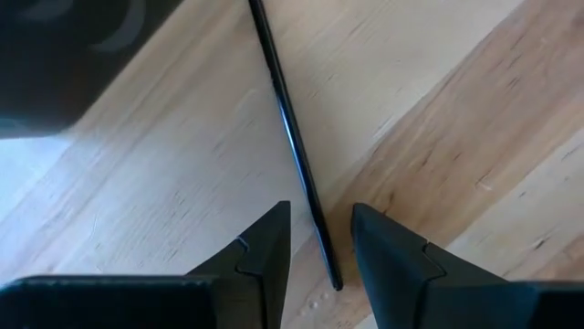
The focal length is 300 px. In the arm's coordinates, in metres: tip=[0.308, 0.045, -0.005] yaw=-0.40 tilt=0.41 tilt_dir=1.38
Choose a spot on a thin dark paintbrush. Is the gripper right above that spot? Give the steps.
Thin dark paintbrush: at (294, 147)
Spot straight below the gripper: (321, 218)
Error right in the picture ≈ -0.009 m
Error up in the picture ≈ 0.026 m
Picture right, in the arm's axes = (cos(yaw), sin(yaw)) = (cos(-0.40), sin(-0.40)) = (0.921, -0.389)
Picture up, in the arm's axes = (-sin(yaw), cos(yaw)) = (0.389, 0.921)
Move = error right * picture right + error up * picture up = -0.009 * (0.921, -0.389) + 0.026 * (0.389, 0.921) = (0.002, 0.027) m
New position = tip + move = (0.308, 0.045) + (0.002, 0.027) = (0.310, 0.072) m
Length of the move = sqrt(0.002^2 + 0.027^2) = 0.027 m
Lined up (within 0.02 m)? 0.027 >= 0.02, so no
